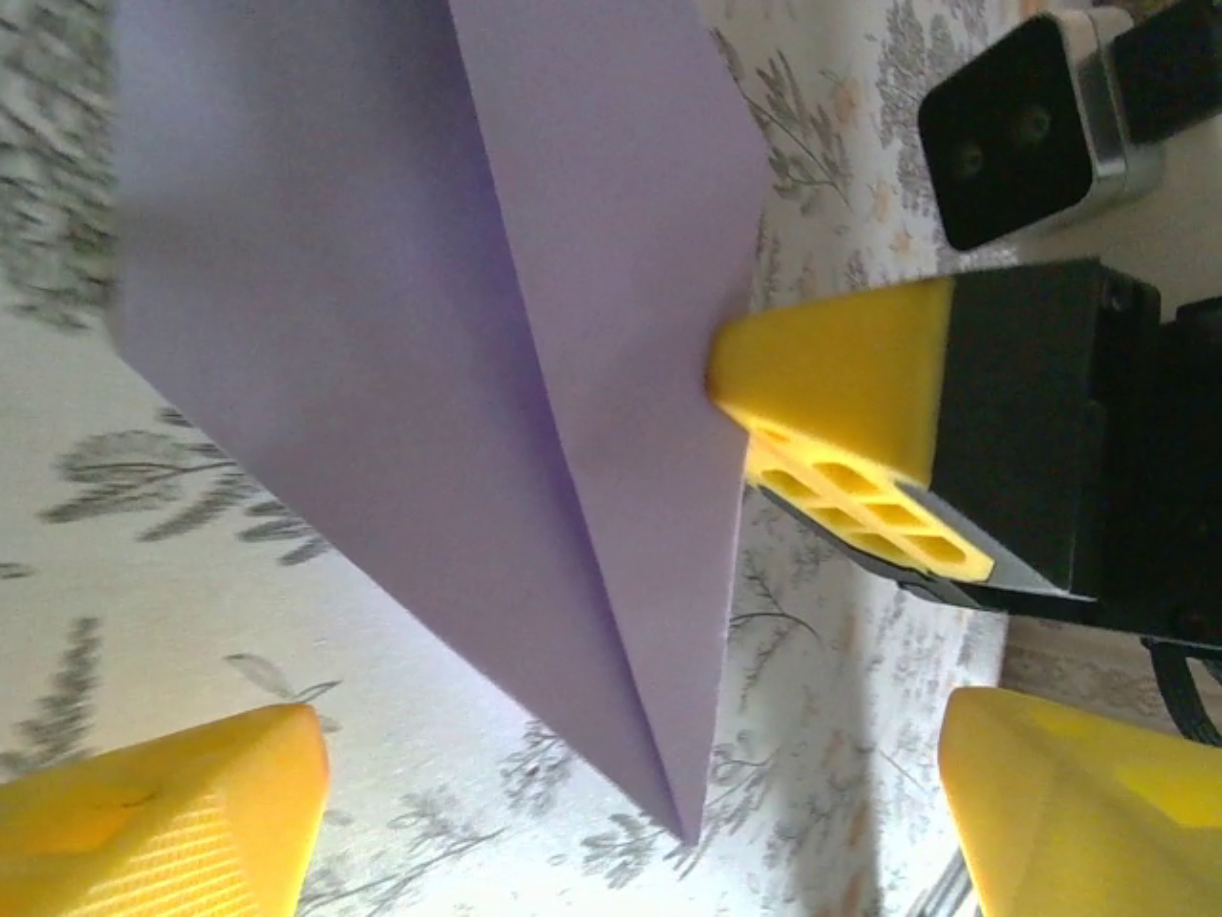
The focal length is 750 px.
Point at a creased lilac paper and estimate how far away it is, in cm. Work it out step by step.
Pixel: (325, 304)
Endpoints: (191, 418), (715, 418)
Apparent size = 715 - 191 = 524 px
Actual size ≈ 7.9 cm
Depth = focal length * actual size / apparent size = 750 * 7.9 / 524 = 11.3 cm
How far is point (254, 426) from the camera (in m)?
0.100
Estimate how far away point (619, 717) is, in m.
0.129
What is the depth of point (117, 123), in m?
0.084
